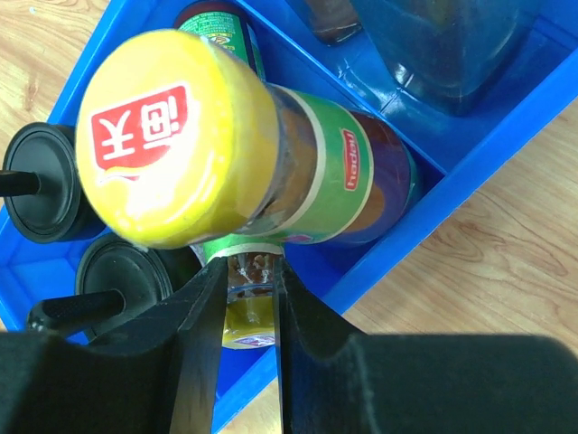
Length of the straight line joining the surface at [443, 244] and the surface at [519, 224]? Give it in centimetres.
Around 3.8 centimetres.
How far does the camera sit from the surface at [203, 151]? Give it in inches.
Around 2.9 inches.
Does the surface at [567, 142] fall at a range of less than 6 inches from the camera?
Nope.
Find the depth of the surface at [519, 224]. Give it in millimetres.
Around 210 millimetres.
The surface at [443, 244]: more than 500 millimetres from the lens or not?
Nope.
